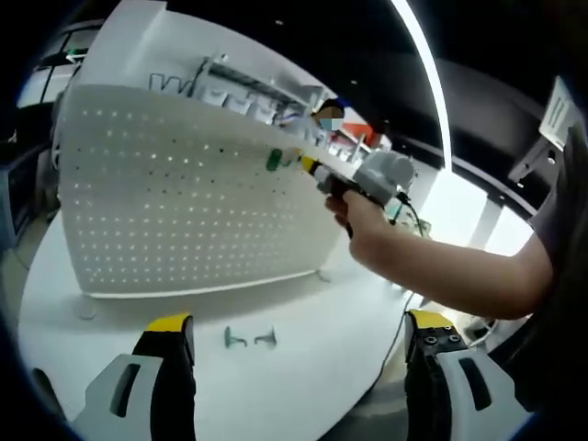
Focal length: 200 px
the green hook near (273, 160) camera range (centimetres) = 34.1
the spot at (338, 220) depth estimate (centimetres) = 34.0
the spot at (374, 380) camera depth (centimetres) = 30.9
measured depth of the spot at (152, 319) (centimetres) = 26.2
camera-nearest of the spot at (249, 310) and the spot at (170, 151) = spot at (170, 151)
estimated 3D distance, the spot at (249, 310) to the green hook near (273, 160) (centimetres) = 32.3
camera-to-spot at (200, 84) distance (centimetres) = 141.5
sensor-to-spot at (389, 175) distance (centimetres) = 23.2
